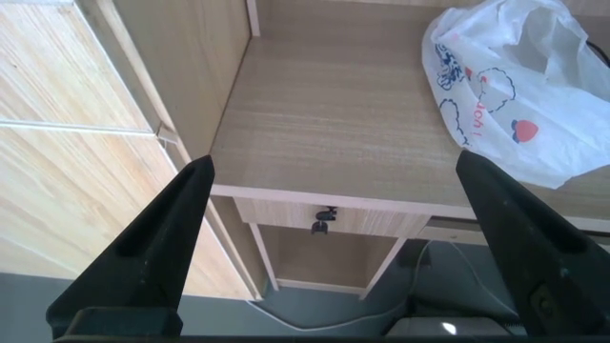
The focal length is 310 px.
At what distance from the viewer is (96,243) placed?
59.1 cm

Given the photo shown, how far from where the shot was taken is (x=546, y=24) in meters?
0.49

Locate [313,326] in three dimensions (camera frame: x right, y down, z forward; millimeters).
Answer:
(25, 439, 931)

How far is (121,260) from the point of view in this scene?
7.9cm

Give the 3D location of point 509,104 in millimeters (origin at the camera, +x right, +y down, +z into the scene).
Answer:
(238, -85, 363)

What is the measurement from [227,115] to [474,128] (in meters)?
0.33

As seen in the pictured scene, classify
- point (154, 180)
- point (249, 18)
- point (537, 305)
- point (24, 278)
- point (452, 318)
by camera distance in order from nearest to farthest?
point (537, 305) → point (154, 180) → point (249, 18) → point (452, 318) → point (24, 278)

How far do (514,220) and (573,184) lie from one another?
0.42 m

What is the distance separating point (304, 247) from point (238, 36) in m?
0.63

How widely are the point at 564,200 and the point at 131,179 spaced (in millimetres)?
537

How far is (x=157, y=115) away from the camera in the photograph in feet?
0.99

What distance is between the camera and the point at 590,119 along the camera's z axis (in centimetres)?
32.1

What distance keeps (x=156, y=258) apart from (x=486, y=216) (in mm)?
106

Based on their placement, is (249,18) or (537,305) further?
(249,18)

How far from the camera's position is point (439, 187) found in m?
0.40

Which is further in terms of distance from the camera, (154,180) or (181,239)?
(154,180)

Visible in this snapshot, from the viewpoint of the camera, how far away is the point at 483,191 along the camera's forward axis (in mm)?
111

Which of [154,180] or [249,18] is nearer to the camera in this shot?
[154,180]

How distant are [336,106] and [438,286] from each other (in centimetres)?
77.8

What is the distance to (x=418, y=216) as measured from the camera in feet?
1.46

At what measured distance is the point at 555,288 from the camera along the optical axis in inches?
3.06

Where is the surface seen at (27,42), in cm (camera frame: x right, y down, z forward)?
(-20.0, -9.8, 22.6)

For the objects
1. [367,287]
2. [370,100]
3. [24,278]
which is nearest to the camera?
[370,100]
